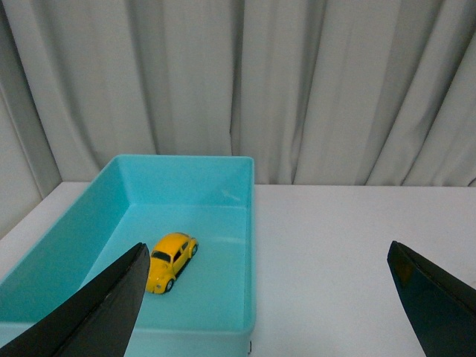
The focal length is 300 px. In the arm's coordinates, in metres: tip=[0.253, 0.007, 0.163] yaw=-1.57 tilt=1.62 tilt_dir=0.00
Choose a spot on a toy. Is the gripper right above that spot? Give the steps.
Toy: at (175, 248)
Going straight down, the gripper lands: below the picture
Offset right in the picture ≈ -0.082 m
Offset up in the picture ≈ 0.214 m
Picture right, in the arm's axes = (cos(yaw), sin(yaw)) = (cos(-1.57), sin(-1.57)) = (0.001, -1.000)
Picture up, in the arm's axes = (-sin(yaw), cos(yaw)) = (1.000, 0.001)
Move = offset right * picture right + offset up * picture up = -0.082 * (0.001, -1.000) + 0.214 * (1.000, 0.001) = (0.214, 0.082) m
Goal = tip + move = (0.253, 0.007) + (0.214, 0.082) = (0.467, 0.089) m
Distance to move = sqrt(0.214^2 + 0.082^2) = 0.229 m
Lined up (within 0.02 m)? 0.229 >= 0.02, so no
